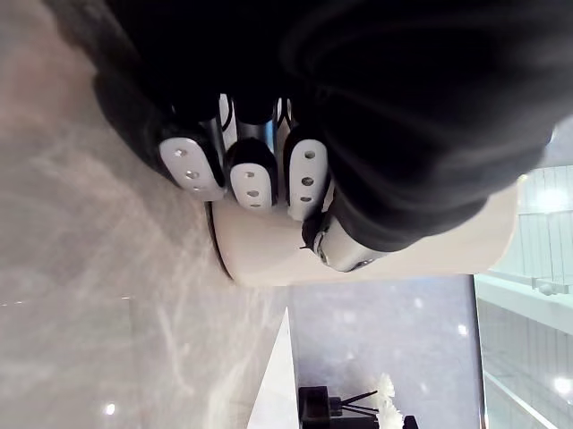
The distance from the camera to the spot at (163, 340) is 76 millimeters.
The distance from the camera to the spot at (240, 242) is 137 millimeters.
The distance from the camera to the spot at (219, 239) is 134 millimeters.
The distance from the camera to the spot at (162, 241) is 80 millimeters.
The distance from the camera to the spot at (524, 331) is 433 millimeters.
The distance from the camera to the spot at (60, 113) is 49 millimeters.
